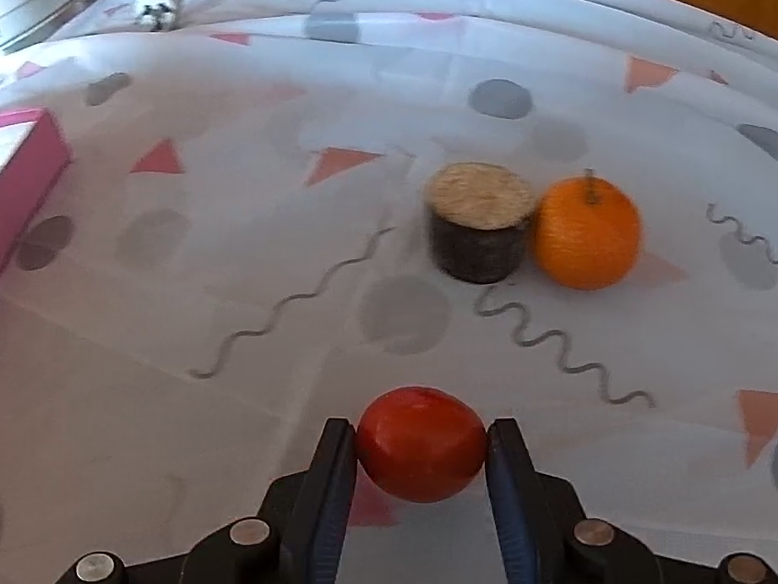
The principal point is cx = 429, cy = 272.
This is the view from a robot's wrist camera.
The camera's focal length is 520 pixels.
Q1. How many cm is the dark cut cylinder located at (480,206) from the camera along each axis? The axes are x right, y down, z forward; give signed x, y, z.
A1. (2.0, -2.8, 16.7)

